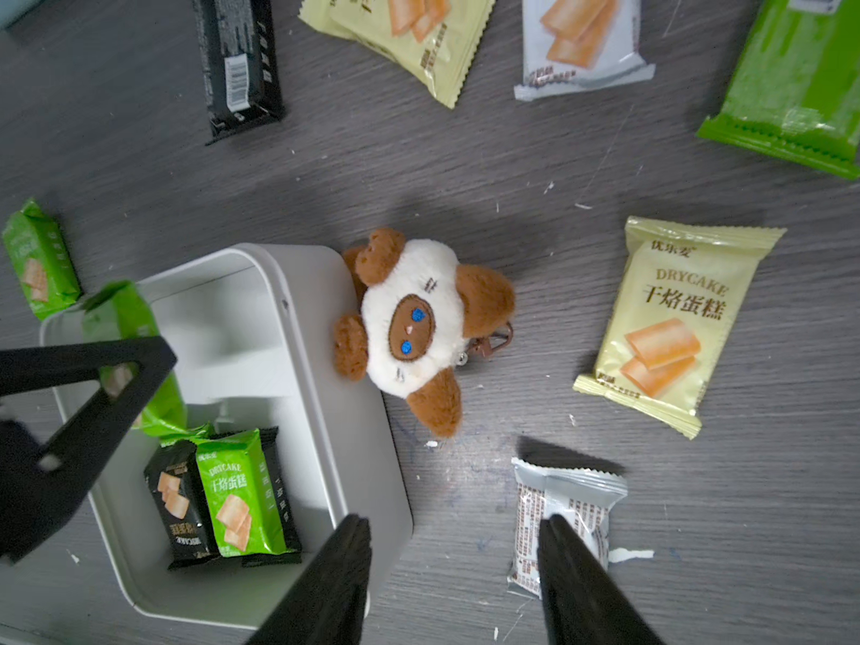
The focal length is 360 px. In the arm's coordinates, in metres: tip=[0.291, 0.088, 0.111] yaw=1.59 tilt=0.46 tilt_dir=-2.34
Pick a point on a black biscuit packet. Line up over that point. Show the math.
Black biscuit packet: at (177, 497)
Spot straight below the gripper: (532, 399)
Error right in the image ≈ -0.220 m
Error up in the image ≈ -0.074 m
Image right, in the arm's axes = (cos(yaw), sin(yaw)) = (cos(1.59), sin(1.59)) = (-0.019, 1.000)
Image up, in the arm's axes = (-sin(yaw), cos(yaw)) = (-1.000, -0.019)
Move = error right * image right + error up * image up = -0.220 * (-0.019, 1.000) + (-0.074) * (-1.000, -0.019) = (0.078, -0.219) m
Target = tip + move = (0.291, 0.088) + (0.078, -0.219) = (0.369, -0.131) m
Length of the move = sqrt(0.078^2 + (-0.219)^2) = 0.232 m
Lined up to begin with (within 0.02 m)? 0.232 >= 0.02, so no
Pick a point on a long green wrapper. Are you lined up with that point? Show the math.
Long green wrapper: at (805, 78)
Spot straight below the gripper: (532, 399)
Error right in the image ≈ 0.095 m
Error up in the image ≈ 0.127 m
Image right, in the arm's axes = (cos(yaw), sin(yaw)) = (cos(1.59), sin(1.59)) = (-0.019, 1.000)
Image up, in the arm's axes = (-sin(yaw), cos(yaw)) = (-1.000, -0.019)
Move = error right * image right + error up * image up = 0.095 * (-0.019, 1.000) + 0.127 * (-1.000, -0.019) = (-0.129, 0.093) m
Target = tip + move = (0.291, 0.088) + (-0.129, 0.093) = (0.162, 0.181) m
Length of the move = sqrt((-0.129)^2 + 0.093^2) = 0.159 m
Lined up (within 0.02 m)? 0.159 >= 0.02, so no
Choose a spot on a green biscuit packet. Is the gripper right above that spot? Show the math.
Green biscuit packet: at (236, 497)
Spot straight below the gripper: (532, 399)
Error right in the image ≈ -0.169 m
Error up in the image ≈ -0.064 m
Image right, in the arm's axes = (cos(yaw), sin(yaw)) = (cos(1.59), sin(1.59)) = (-0.019, 1.000)
Image up, in the arm's axes = (-sin(yaw), cos(yaw)) = (-1.000, -0.019)
Move = error right * image right + error up * image up = -0.169 * (-0.019, 1.000) + (-0.064) * (-1.000, -0.019) = (0.067, -0.168) m
Target = tip + move = (0.291, 0.088) + (0.067, -0.168) = (0.358, -0.080) m
Length of the move = sqrt(0.067^2 + (-0.168)^2) = 0.181 m
Lined up (within 0.02 m)? 0.181 >= 0.02, so no
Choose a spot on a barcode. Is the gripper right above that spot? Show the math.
Barcode: at (239, 62)
Spot straight below the gripper: (532, 399)
Error right in the image ≈ -0.160 m
Error up in the image ≈ 0.168 m
Image right, in the arm's axes = (cos(yaw), sin(yaw)) = (cos(1.59), sin(1.59)) = (-0.019, 1.000)
Image up, in the arm's axes = (-sin(yaw), cos(yaw)) = (-1.000, -0.019)
Move = error right * image right + error up * image up = -0.160 * (-0.019, 1.000) + 0.168 * (-1.000, -0.019) = (-0.165, -0.163) m
Target = tip + move = (0.291, 0.088) + (-0.165, -0.163) = (0.126, -0.075) m
Length of the move = sqrt((-0.165)^2 + (-0.163)^2) = 0.232 m
Lined up (within 0.02 m)? 0.232 >= 0.02, so no
